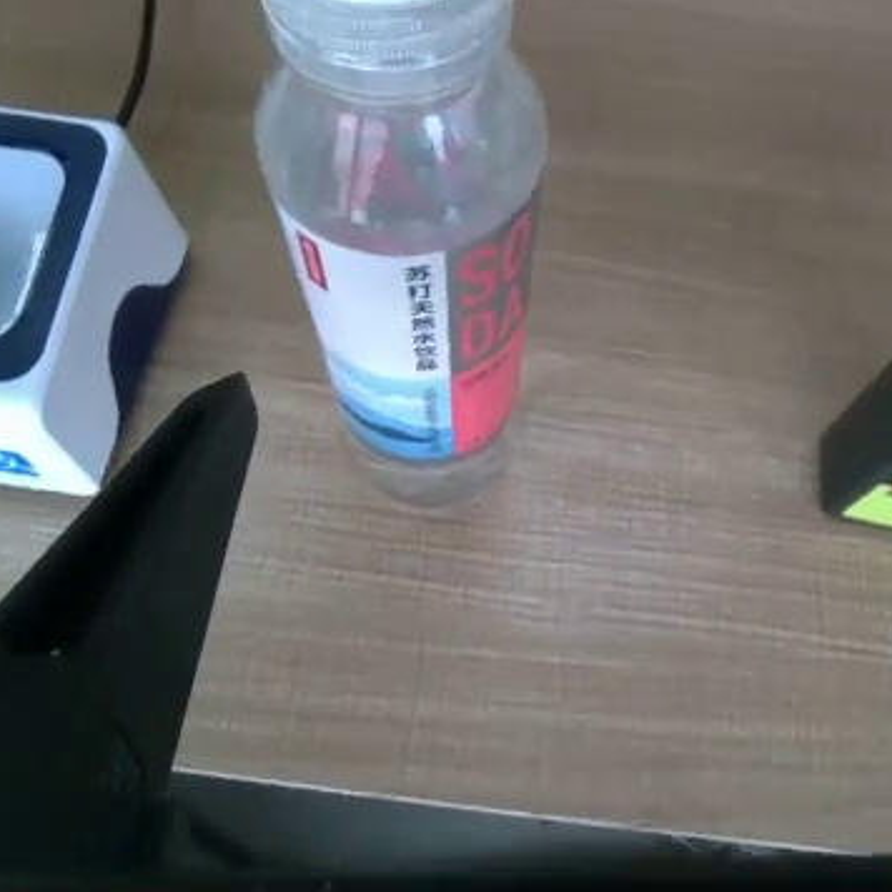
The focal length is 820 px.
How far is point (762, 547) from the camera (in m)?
0.289
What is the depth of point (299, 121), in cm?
13.9
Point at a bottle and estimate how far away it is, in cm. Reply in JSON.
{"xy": [402, 139], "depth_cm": 13.6}
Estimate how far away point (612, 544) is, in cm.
28.6
